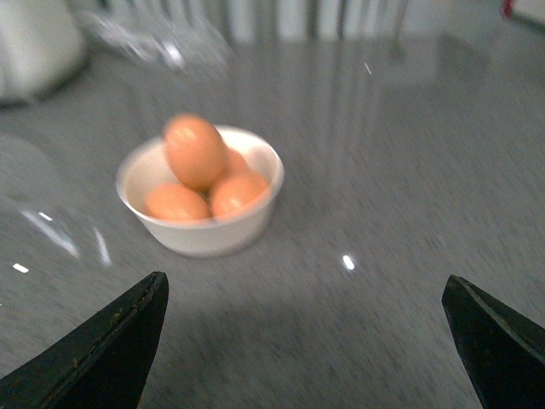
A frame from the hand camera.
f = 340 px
- Work out how far the gripper fingertips are from the bowl at (145, 169). Answer in a sentence.
- The distance separating the bowl at (145, 169) from the fingertips is 205mm.
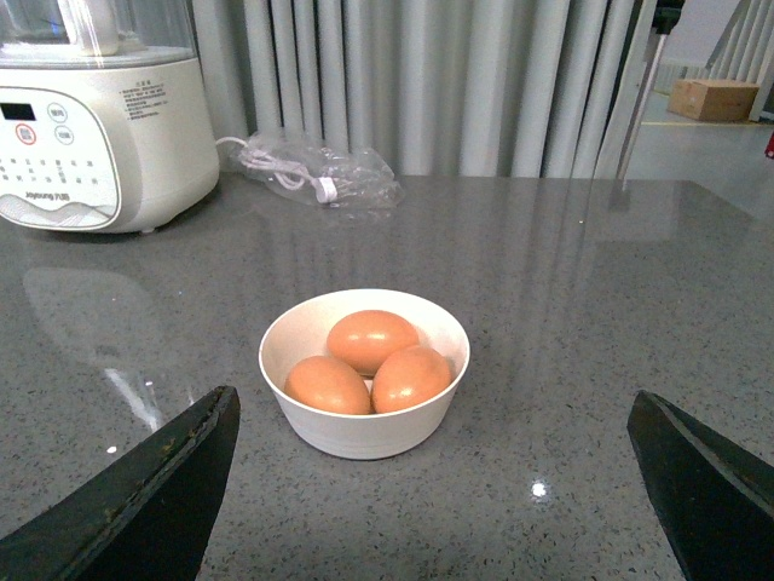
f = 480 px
- Work out how far the gripper fingertips are from the bowl at (375, 436). Answer in a sentence.
- The distance separating the bowl at (375, 436) from the fingertips is 149mm.
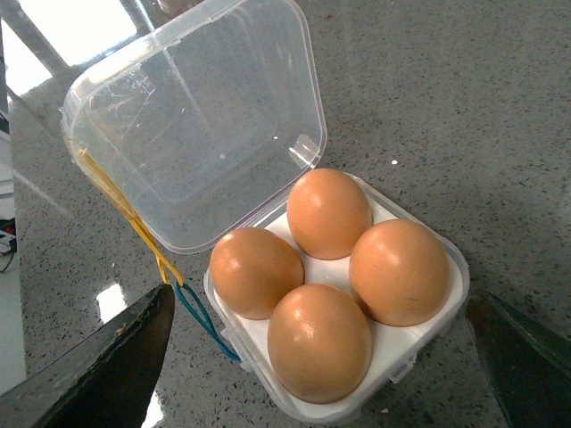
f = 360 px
- Work out how far the gripper fingertips are from the topmost egg at (330, 214). Answer in a sentence.
- The distance separating the topmost egg at (330, 214) from the fingertips is 86mm.
